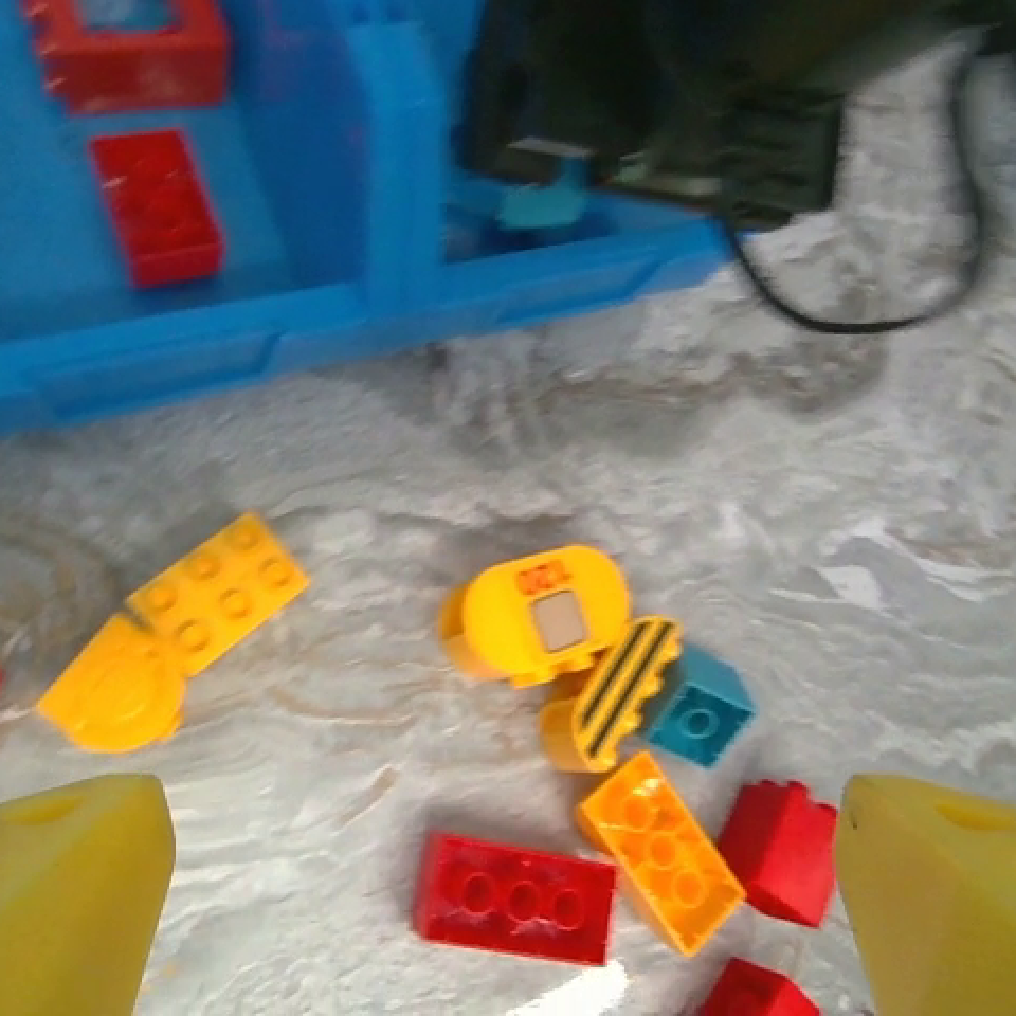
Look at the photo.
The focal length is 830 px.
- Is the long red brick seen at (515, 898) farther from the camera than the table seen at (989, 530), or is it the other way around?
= table
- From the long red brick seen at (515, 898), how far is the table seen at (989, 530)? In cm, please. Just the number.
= 30.9
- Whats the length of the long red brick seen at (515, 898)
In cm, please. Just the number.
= 6.7
